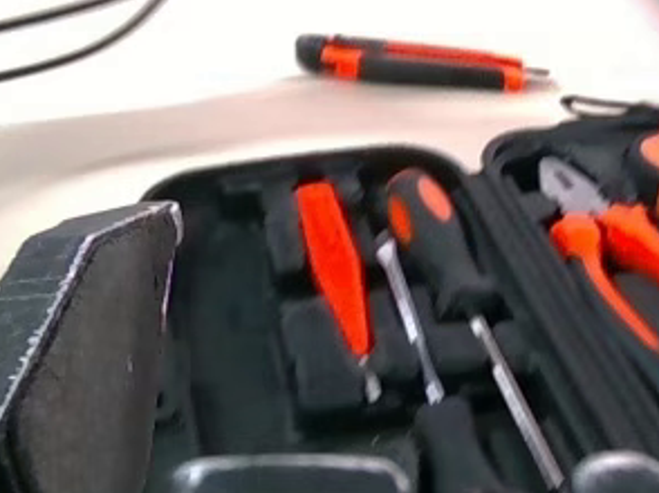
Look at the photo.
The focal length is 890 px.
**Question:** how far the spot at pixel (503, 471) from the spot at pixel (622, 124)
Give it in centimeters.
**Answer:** 20.7 centimeters

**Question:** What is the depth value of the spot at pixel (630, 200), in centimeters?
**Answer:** 37.3 centimeters

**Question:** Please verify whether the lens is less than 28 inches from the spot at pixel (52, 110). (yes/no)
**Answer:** Yes

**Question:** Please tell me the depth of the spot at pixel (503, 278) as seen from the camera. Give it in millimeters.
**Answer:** 328 millimeters

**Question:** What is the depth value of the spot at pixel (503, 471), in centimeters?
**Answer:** 26.8 centimeters

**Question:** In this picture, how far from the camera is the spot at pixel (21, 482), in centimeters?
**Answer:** 6.3 centimeters

